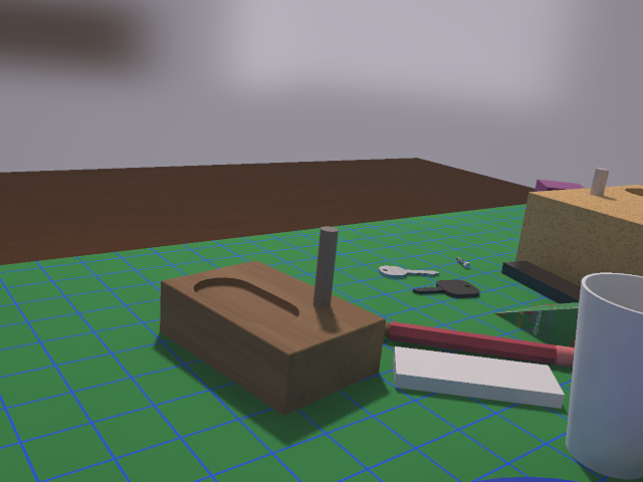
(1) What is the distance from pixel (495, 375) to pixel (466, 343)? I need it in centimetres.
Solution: 3.7 cm
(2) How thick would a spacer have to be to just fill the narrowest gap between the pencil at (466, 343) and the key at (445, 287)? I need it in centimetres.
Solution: 7.4 cm
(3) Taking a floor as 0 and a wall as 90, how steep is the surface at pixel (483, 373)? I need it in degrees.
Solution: 0°
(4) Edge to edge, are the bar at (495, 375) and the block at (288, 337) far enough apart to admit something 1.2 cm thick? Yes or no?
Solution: no
